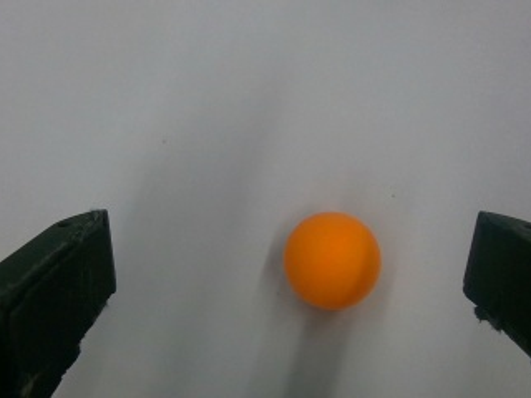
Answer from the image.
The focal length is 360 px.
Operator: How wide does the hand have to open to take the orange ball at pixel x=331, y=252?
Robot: 4 cm or so.
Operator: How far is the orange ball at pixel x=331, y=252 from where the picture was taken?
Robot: The depth is 14 cm.
